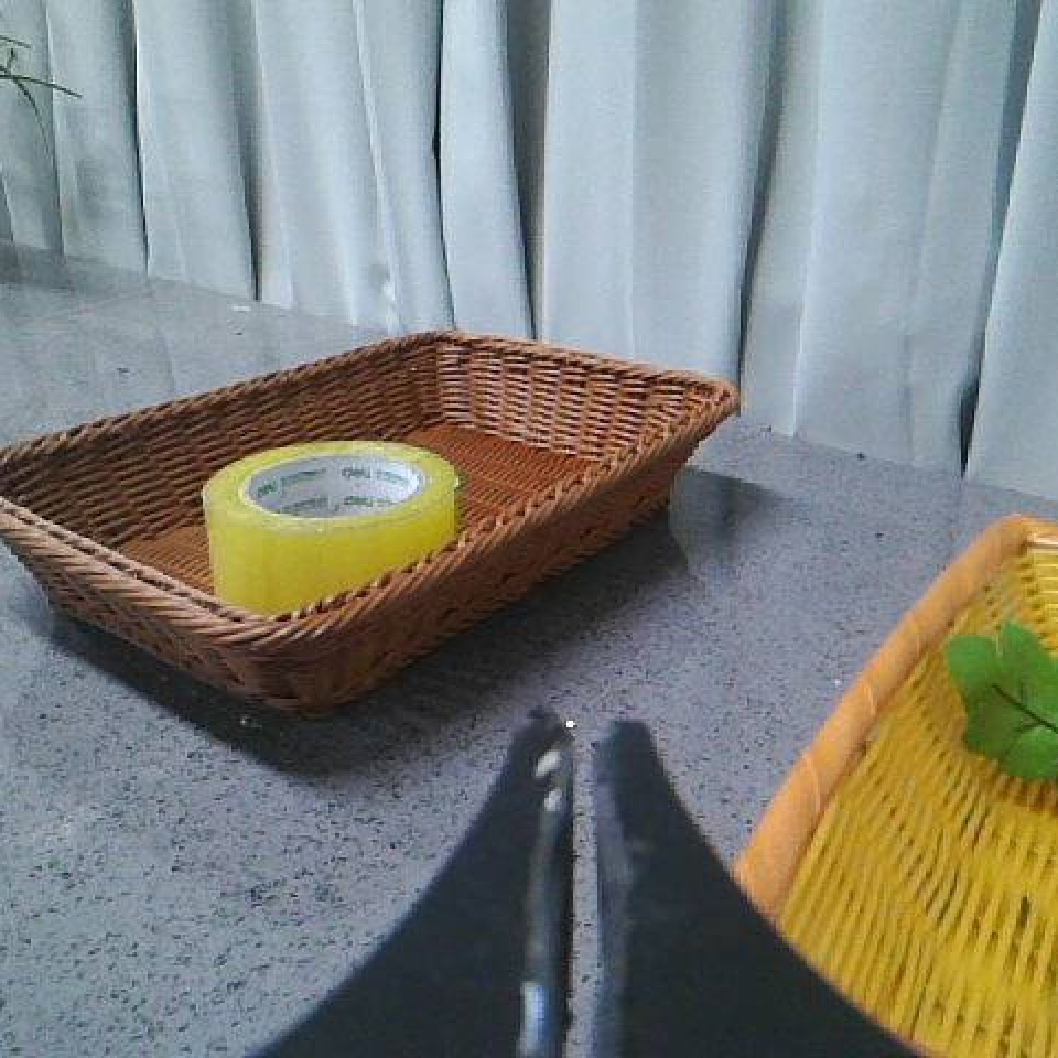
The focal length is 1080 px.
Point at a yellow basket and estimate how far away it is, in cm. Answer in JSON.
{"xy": [955, 893], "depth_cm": 32.3}
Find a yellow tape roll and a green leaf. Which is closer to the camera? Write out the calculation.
Yellow tape roll: at (309, 523), depth ≈ 43.8 cm
Green leaf: at (1026, 695), depth ≈ 36.2 cm
Compare the depths: 36.2 < 43.8
Answer: green leaf
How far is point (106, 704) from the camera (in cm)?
43.4
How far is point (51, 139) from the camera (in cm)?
117.7
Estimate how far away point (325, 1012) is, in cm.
6.7
